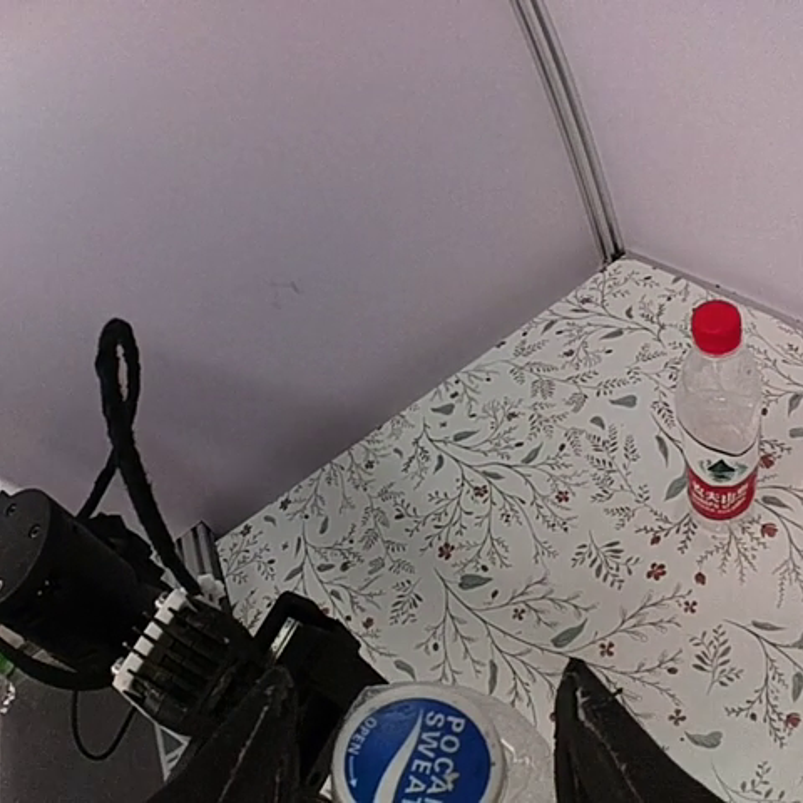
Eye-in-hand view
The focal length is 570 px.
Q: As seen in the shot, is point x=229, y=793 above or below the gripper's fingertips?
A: Below
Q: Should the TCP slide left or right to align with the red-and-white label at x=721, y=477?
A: Right
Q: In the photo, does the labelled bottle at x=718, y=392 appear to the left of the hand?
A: No
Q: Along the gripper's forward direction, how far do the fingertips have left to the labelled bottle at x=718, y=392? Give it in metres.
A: Around 0.24 metres
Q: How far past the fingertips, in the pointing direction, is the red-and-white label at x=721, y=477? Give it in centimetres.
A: Around 25 centimetres
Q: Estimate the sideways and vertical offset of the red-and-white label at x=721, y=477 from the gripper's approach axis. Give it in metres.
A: Right: 0.22 metres / down: 0.12 metres
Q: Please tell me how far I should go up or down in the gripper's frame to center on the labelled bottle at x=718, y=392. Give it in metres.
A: Down: 0.05 metres
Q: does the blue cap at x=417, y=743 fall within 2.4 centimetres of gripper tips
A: Yes
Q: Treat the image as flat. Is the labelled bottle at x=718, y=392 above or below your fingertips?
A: Above
